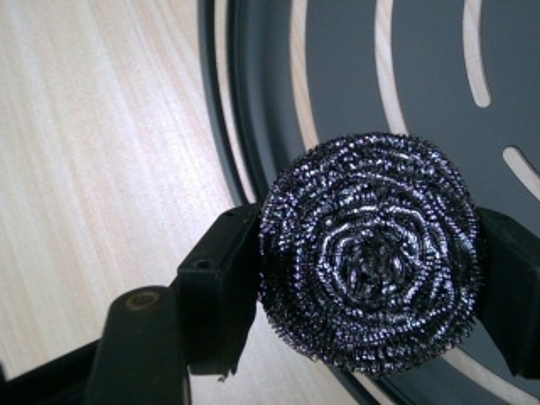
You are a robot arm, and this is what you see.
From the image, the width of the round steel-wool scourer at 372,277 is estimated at 4.4 centimetres.
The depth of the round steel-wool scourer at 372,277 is 6.9 centimetres.
